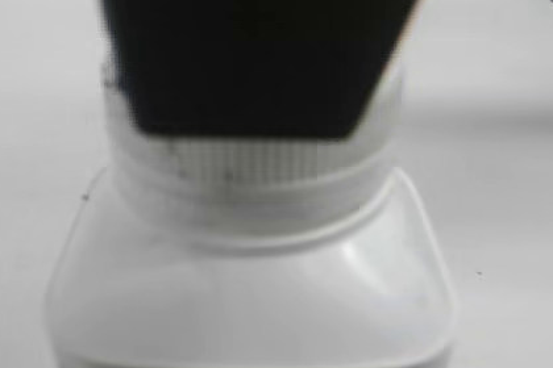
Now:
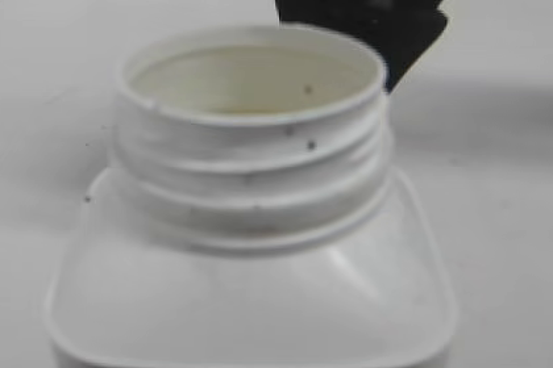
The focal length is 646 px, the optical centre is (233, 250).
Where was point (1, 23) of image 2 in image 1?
out of view
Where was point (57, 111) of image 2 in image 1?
out of view
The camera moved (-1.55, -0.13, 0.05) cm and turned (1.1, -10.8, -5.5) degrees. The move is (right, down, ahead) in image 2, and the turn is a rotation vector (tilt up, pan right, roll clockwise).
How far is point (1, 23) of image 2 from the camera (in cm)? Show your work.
Match in image 1: out of view, so can't triangulate
Depth by eye ≈ 46.9 cm
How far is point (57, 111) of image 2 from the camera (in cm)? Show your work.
Match in image 1: out of view, so can't triangulate
Depth by eye ≈ 35.2 cm
